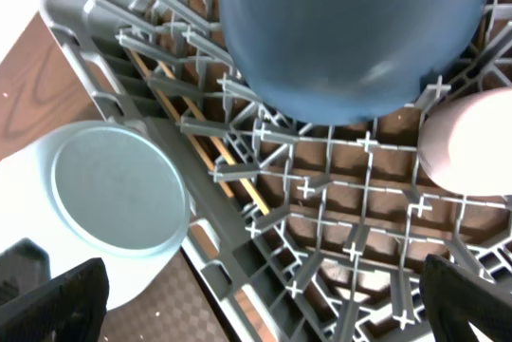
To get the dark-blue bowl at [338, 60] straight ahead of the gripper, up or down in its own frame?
Up
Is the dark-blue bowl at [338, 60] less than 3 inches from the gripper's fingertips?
Nope
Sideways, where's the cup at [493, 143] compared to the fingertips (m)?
Right 0.118 metres
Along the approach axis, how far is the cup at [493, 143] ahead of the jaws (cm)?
About 7.8 centimetres
